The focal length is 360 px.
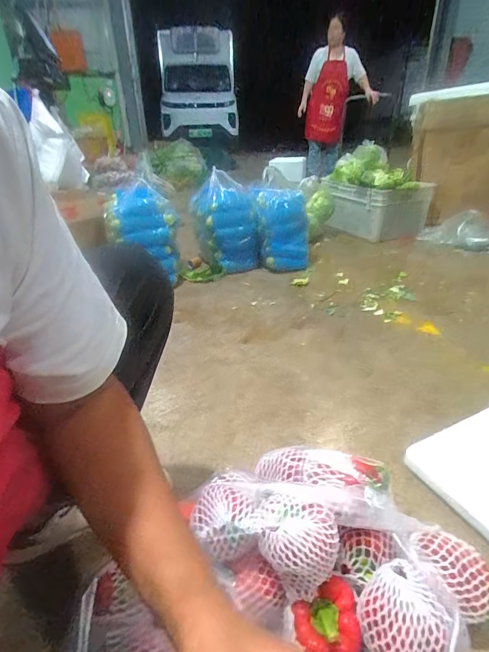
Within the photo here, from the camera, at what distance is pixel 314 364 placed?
105.1cm

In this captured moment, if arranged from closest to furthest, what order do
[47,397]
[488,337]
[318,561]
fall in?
[47,397] < [318,561] < [488,337]

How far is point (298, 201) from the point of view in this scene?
5.061 ft

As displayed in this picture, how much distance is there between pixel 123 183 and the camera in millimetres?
2579

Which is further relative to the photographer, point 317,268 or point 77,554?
point 317,268

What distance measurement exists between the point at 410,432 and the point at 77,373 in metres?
0.74

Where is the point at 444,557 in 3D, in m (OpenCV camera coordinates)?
(0.270, 0.313, 0.488)

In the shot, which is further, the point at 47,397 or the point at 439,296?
the point at 439,296

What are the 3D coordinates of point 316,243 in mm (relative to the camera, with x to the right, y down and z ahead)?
(393, -450, 1967)

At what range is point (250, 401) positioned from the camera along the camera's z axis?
91.4cm

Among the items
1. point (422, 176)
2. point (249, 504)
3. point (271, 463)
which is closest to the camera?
point (249, 504)

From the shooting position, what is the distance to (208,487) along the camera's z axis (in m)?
0.53

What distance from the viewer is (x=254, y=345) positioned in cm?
113.8

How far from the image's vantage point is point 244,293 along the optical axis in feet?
4.87

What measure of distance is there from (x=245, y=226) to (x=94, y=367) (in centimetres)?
126.4

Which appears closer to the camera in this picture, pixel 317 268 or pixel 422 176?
pixel 317 268

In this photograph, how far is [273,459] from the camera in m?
0.58

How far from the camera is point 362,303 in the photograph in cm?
138.4

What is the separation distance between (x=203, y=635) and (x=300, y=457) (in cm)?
34.1

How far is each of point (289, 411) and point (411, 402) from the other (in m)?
0.30

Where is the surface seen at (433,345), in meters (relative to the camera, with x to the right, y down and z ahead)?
(0.589, 0.060, 1.125)

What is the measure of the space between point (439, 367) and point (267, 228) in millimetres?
878

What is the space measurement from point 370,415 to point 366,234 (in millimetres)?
1406
